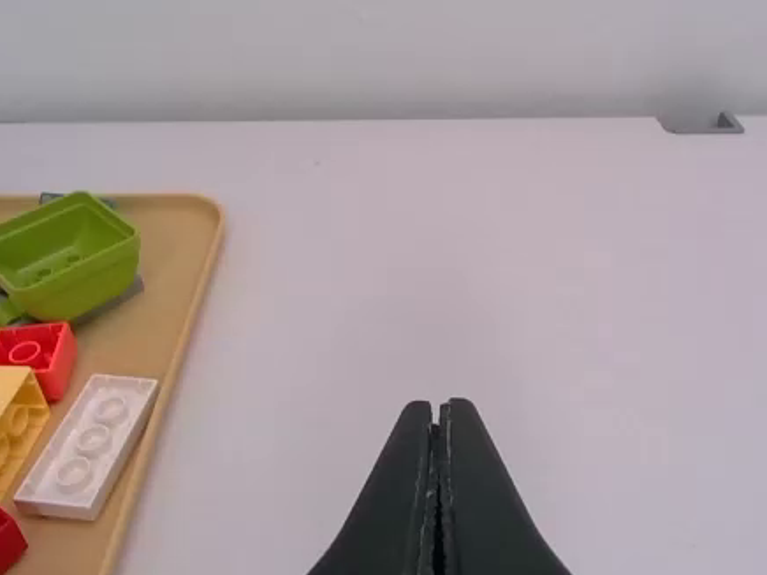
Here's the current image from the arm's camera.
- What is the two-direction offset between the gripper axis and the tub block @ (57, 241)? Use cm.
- You'd move 21 centimetres left and 12 centimetres down.
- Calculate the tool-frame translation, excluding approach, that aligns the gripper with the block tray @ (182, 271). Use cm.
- Move 14 centimetres left and 15 centimetres down.
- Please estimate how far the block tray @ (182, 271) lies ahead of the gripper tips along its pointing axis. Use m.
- The block tray @ (182, 271): 0.27 metres.
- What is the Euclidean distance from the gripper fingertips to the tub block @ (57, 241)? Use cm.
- Estimated at 36 centimetres.
